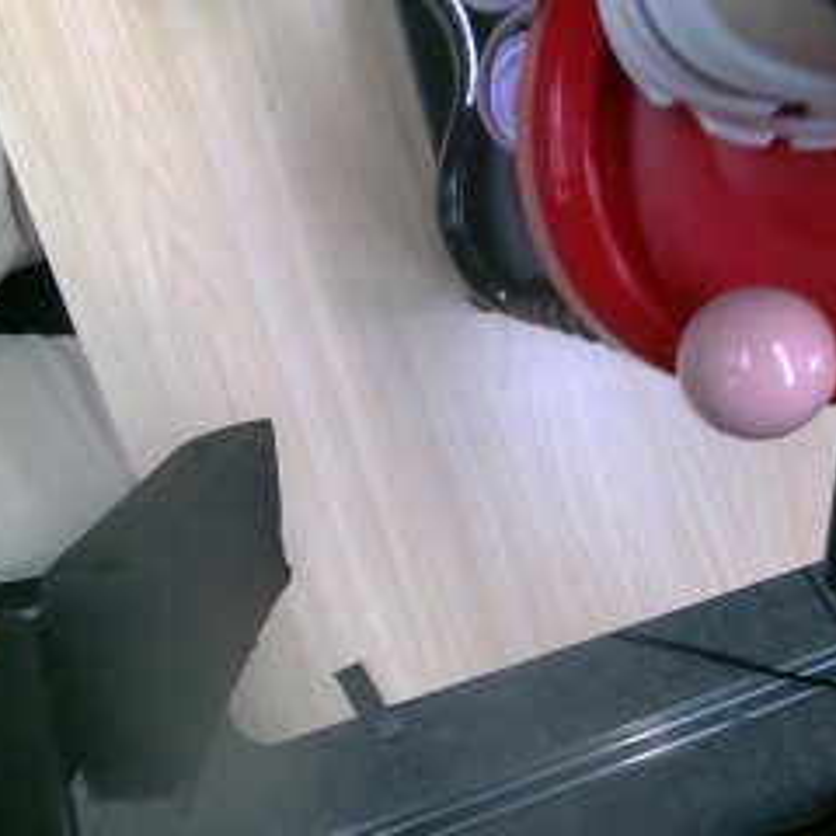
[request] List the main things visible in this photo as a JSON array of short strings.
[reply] ["light wood-grain surface", "red rounded object", "pink glossy ball", "grey ridged ring-shaped part", "black curved frame", "purple round item", "dark grey gripper part", "dark grey strip with shiny lines", "thin black cable", "pale fabric-like area"]
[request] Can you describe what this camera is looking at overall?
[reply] The camera looks down on a pale wood-grain surface, with a dark gripper part reaching in from the lower left. At the upper right there is a glossy red object with a pink ball at its edge and a grey ridged part on top, next to a black curved frame holding something purple. A dark grey strip with shiny lines and a thin cable runs along the bottom.
[request] I need the width of the pink ball knob seen at x=757, y=360. Report lengths in inches.
[reply] 1.2 inches
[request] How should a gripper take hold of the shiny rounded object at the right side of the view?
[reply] Close the jaws slowly around its widest part with a gentle, even grip, because its smooth surface may slip.
